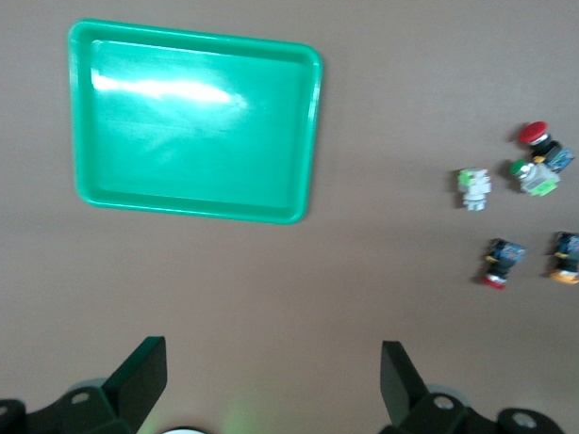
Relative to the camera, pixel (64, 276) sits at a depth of 23.4 inches.
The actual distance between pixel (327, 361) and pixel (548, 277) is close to 16.0 inches.
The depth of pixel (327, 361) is 25.3 inches.
